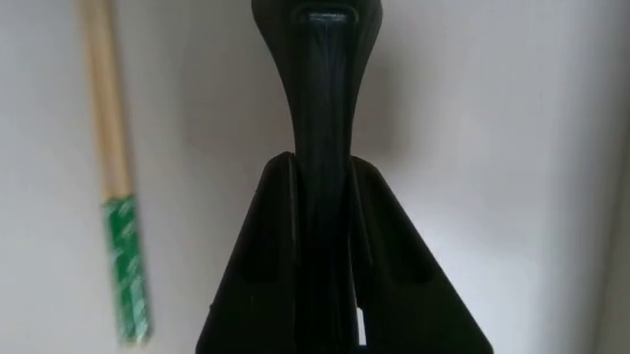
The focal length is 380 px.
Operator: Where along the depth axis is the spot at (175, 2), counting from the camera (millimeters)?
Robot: 140 millimeters
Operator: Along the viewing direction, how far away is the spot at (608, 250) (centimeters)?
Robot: 15.9 centimeters
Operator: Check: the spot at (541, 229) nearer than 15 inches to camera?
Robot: yes
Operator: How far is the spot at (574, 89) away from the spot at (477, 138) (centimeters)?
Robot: 3.8 centimeters
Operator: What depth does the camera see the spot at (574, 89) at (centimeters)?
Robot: 14.6 centimeters
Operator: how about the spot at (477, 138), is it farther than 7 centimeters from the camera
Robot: yes
